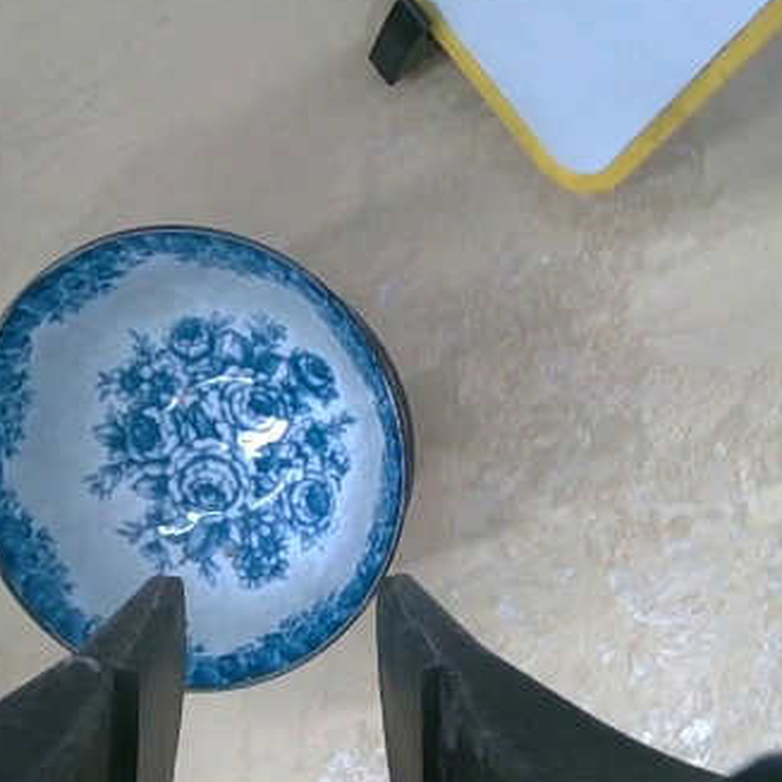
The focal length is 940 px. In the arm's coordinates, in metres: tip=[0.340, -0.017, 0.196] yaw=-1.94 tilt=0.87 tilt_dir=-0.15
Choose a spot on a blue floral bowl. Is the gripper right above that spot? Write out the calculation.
Blue floral bowl: at (187, 414)
Where the gripper would land: (379, 531)
Error right in the image ≈ -0.060 m
Error up in the image ≈ 0.031 m
Image right, in the arm's axes = (cos(yaw), sin(yaw)) = (cos(-1.94), sin(-1.94)) = (-0.361, -0.933)
Image up, in the arm's axes = (-sin(yaw), cos(yaw)) = (0.933, -0.361)
Move = error right × image right + error up × image up = -0.060 × (-0.361, -0.933) + 0.031 × (0.933, -0.361) = (0.051, 0.045) m
Goal = tip + move = (0.340, -0.017) + (0.051, 0.045) = (0.391, 0.028) m
Length of the move = √(0.051² + 0.045²) = 0.068 m
Lined up (within 0.02 m)? 0.068 ≥ 0.02, so no
